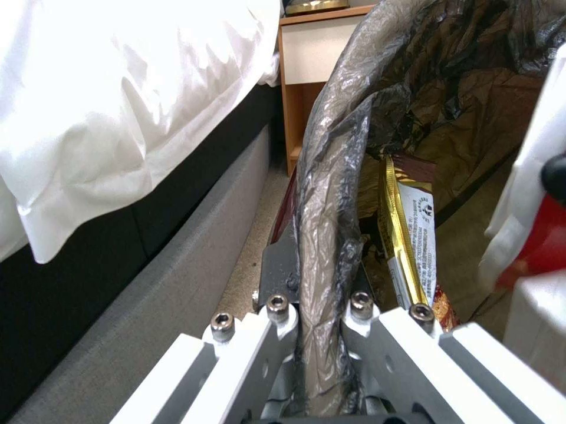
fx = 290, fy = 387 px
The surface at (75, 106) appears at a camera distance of 0.25 m.
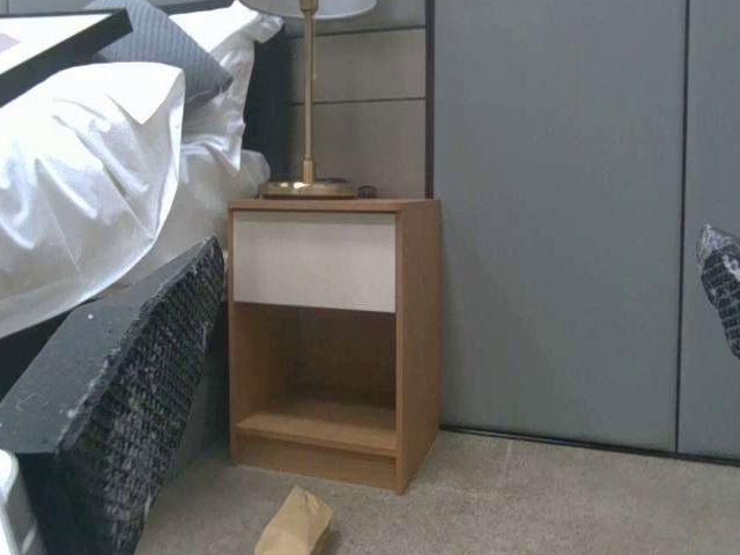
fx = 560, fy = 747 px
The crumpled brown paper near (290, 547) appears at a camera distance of 0.83 m.
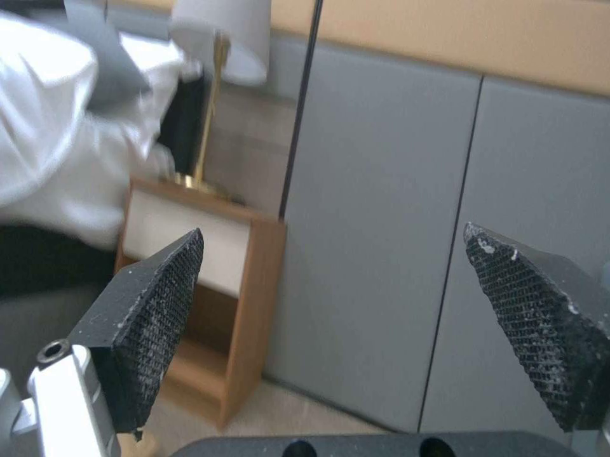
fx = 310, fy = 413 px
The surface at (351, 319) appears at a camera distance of 1.01 m.
